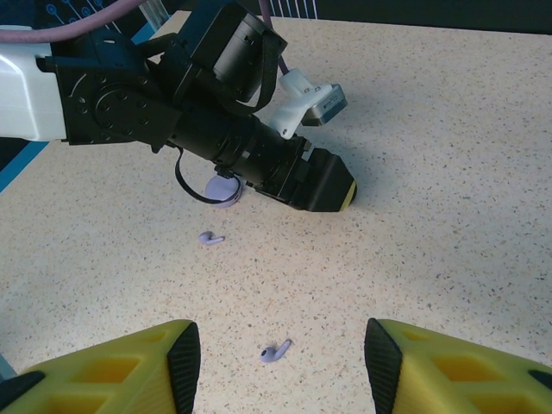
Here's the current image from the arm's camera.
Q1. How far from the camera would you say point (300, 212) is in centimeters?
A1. ~41.3 centimeters

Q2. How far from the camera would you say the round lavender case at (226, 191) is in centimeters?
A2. ~43.8 centimeters

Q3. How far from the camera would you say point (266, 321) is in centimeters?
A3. ~35.7 centimeters

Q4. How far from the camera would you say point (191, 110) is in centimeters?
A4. ~25.9 centimeters

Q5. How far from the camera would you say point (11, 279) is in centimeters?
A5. ~49.0 centimeters

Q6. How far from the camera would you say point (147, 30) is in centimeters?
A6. ~81.3 centimeters

